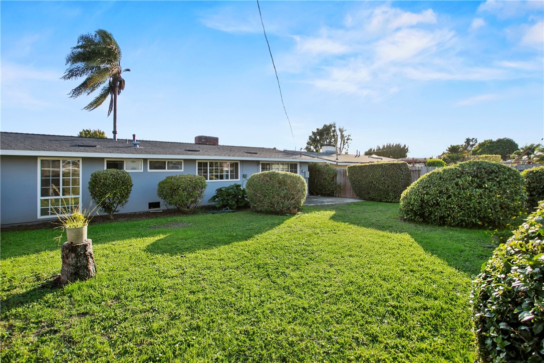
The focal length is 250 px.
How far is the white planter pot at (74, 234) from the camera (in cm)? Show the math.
Opposite edges: (66, 234), (87, 234)
Real span ≈ 31.7 cm
Span in the image = 87 - 66 = 21 px
Distance from the camera = focal length · real span / span in the image = 250 · 31.7 / 21 = 377.4 cm
